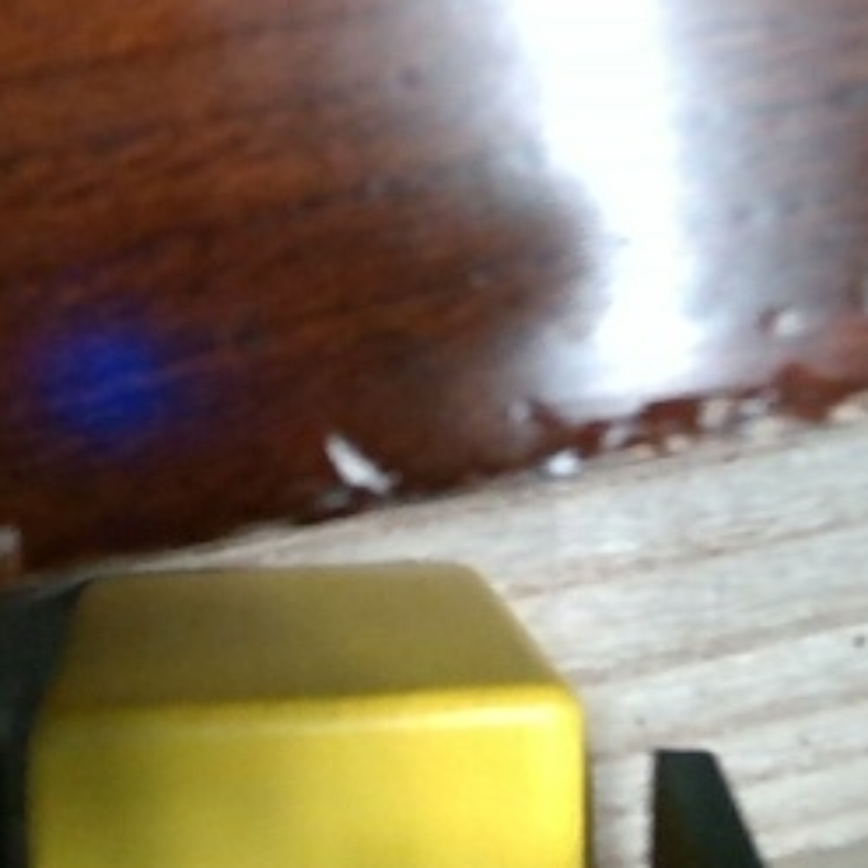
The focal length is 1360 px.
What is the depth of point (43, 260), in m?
0.076
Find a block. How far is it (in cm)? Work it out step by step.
Location: (313, 778)
Opposite edges: (33, 855), (582, 855)
Size in pixels = 582 − 33 = 549 px
Real size ≈ 4.5 cm
Distance = focal length × real size / size in pixels = 1360 × 4.5 / 549 = 11.1 cm
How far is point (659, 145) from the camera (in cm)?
8.1
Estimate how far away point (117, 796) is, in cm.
10.7
